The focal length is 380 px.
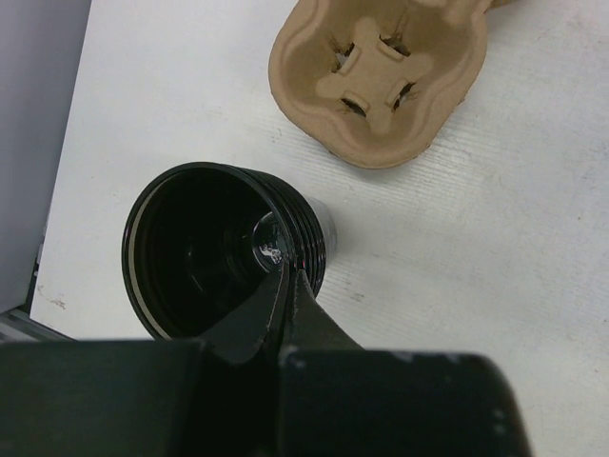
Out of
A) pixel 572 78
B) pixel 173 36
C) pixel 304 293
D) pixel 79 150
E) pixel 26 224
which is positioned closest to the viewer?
pixel 304 293

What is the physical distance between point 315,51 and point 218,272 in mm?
141

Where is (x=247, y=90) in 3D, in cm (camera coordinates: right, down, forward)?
(-4.2, -10.8, 28.4)

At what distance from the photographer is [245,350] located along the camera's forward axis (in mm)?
70

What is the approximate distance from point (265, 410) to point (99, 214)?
12.74 inches

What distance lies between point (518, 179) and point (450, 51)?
0.101 meters

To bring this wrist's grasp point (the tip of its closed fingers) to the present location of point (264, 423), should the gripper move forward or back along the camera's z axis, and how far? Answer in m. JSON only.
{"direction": "back", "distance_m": 0.087}

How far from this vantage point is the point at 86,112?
319 mm

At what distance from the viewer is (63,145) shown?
327mm

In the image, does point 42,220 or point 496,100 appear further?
point 42,220

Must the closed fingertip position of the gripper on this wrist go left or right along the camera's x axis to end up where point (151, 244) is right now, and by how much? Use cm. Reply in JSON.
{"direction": "left", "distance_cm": 6.7}

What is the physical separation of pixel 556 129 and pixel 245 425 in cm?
27.1

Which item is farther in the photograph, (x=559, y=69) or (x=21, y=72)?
(x=21, y=72)

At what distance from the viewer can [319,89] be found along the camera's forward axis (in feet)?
0.809

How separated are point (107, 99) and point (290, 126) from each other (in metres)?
0.163

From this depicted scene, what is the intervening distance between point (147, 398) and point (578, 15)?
12.31 inches

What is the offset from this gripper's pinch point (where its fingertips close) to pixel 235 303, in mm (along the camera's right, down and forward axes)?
(-31, 21, 54)

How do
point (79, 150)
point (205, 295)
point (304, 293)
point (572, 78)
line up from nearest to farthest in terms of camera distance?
1. point (304, 293)
2. point (205, 295)
3. point (572, 78)
4. point (79, 150)

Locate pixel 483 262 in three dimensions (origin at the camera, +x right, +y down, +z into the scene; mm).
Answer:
(127, 21, 260)

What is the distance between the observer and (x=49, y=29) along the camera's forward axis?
0.320 meters

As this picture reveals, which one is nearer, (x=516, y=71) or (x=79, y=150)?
(x=516, y=71)

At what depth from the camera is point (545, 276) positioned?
0.252 m

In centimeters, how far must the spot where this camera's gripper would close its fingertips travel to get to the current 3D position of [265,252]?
8.2

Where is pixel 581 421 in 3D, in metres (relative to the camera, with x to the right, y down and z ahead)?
(0.194, 0.131, 0.257)

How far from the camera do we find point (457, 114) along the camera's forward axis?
0.834 ft

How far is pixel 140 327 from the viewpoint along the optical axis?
331mm

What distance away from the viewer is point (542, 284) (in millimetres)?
253
